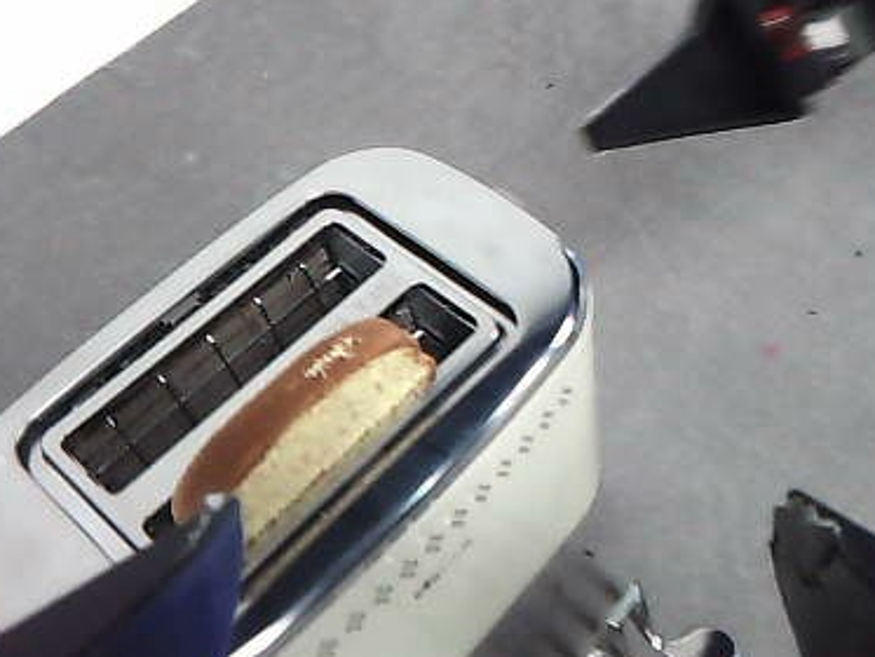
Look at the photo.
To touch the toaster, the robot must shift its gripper 4.3 cm left, 14.9 cm down and 21.2 cm forward.
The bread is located 22.7 cm from the end effector's fingertips.
